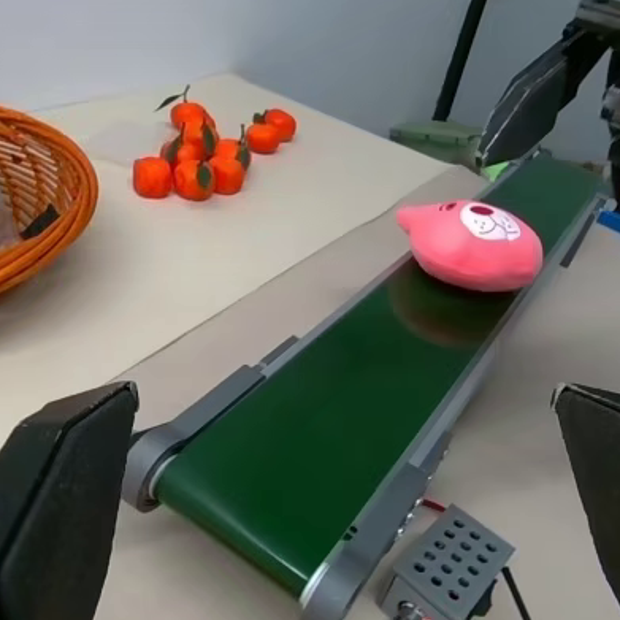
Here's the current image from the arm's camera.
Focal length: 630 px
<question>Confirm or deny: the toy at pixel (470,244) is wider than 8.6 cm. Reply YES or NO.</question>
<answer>NO</answer>
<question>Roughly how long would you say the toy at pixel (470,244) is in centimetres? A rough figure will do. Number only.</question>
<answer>8</answer>
